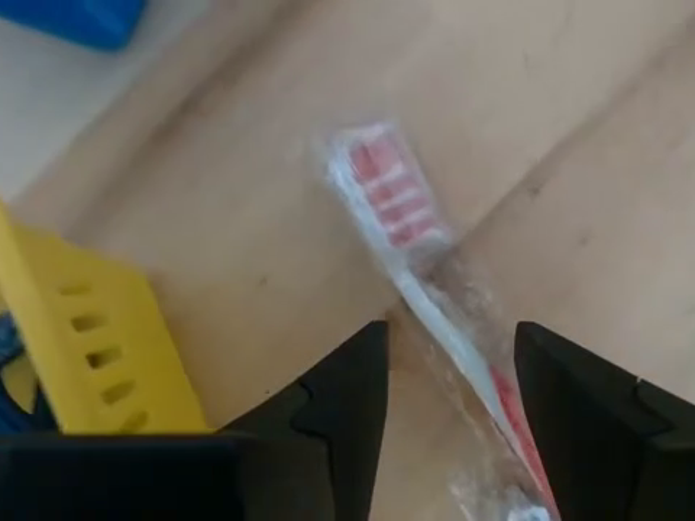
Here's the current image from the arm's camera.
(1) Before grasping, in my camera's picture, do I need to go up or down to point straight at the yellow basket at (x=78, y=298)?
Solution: up
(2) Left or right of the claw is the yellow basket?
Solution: left
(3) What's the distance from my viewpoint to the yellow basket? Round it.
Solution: 9 cm
